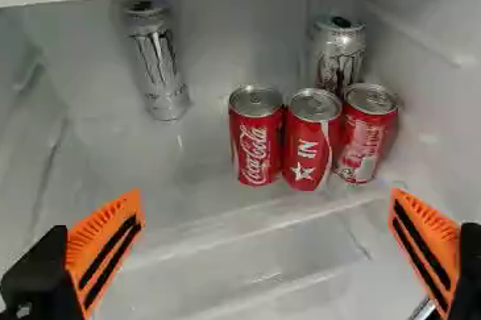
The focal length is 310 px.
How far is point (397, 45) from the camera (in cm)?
32.1
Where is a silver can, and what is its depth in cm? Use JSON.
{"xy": [164, 88], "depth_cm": 42.0}
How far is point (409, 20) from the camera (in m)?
0.299
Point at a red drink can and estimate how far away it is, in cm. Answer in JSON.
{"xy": [372, 108], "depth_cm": 30.7}
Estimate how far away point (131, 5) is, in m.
0.370
